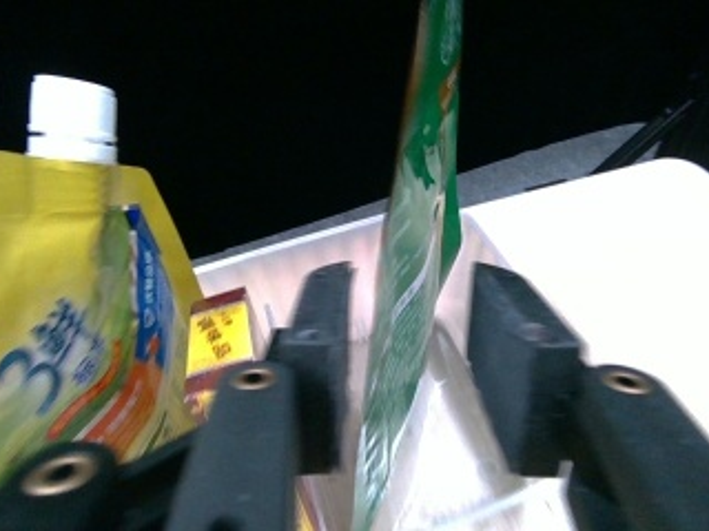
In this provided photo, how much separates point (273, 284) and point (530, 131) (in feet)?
3.52

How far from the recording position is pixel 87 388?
14.6cm

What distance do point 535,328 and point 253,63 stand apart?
33.26 inches

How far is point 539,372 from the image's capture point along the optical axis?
0.07m

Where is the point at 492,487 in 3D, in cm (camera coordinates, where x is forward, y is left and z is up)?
(25.1, -7.3, -11.7)

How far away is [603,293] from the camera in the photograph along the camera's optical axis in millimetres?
327

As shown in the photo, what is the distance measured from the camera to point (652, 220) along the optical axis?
0.37 metres

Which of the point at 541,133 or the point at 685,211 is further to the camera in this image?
the point at 541,133

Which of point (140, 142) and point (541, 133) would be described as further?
point (541, 133)

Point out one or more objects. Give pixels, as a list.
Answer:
- green pouch (415,275)

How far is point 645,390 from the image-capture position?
0.06 metres

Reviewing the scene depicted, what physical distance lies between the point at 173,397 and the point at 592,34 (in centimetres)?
113.4

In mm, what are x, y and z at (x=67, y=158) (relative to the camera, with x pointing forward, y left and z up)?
(131, 78, 29)

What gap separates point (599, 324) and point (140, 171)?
0.928 feet

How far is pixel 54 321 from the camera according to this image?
130 mm

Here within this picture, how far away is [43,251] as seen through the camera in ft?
0.41

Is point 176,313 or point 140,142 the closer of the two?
point 176,313

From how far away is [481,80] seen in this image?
1.01m
